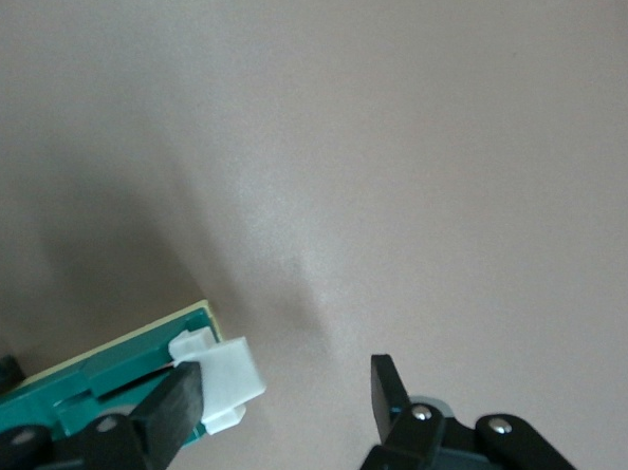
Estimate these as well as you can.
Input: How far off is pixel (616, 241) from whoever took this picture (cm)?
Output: 26.7
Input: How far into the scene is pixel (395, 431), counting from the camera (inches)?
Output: 4.2
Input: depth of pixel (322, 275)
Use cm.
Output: 21.7
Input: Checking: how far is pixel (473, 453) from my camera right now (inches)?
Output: 4.0
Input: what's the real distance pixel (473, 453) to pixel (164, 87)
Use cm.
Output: 19.2
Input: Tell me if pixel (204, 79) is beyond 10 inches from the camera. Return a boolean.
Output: False
